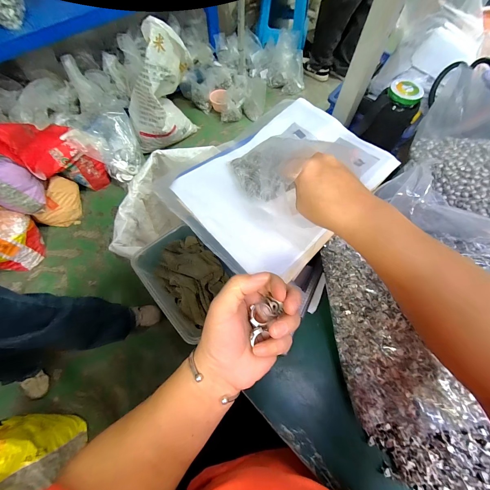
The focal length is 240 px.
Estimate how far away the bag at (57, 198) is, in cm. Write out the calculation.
Edges: (57, 175), (57, 227)
Physical size ≈ 25.7 cm
Apparent size = 227 − 175 = 52 px
Distance from the camera = focal length × physical size / apparent size = 240 × 25.7 / 52 = 118.6 cm
